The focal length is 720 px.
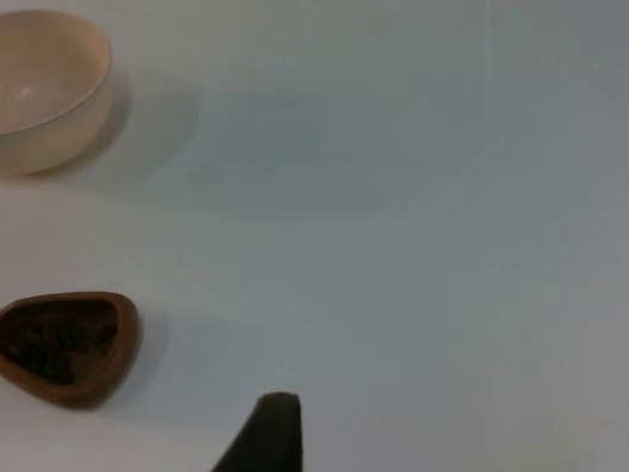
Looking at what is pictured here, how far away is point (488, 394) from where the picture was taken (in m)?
0.422

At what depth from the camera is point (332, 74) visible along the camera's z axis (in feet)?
2.066

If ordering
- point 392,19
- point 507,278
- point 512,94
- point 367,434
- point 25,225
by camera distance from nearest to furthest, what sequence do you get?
point 367,434
point 507,278
point 25,225
point 512,94
point 392,19

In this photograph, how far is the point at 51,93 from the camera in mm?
601

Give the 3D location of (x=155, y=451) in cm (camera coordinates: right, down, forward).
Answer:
(-8.9, 12.1, 40.8)

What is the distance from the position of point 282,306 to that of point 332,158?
144mm

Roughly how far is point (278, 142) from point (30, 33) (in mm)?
213

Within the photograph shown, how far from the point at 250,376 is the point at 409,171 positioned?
207 mm

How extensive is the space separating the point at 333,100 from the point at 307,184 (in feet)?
0.330

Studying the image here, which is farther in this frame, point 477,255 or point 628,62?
point 628,62

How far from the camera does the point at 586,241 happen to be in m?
0.496

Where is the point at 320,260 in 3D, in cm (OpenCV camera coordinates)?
(0.4, 1.7, 49.4)

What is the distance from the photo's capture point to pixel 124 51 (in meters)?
0.659

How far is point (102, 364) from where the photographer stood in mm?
424

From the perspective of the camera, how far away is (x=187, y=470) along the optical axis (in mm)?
400

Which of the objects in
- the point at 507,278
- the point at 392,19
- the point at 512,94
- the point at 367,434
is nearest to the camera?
the point at 367,434

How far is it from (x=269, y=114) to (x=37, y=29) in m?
0.191

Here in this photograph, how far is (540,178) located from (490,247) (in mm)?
81

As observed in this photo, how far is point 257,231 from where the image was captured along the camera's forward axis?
20.19 inches

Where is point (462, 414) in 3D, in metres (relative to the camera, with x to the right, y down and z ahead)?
(0.085, 0.103, 0.415)

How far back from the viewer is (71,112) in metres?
0.506

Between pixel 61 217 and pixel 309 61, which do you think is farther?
pixel 309 61

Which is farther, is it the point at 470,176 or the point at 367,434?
the point at 470,176
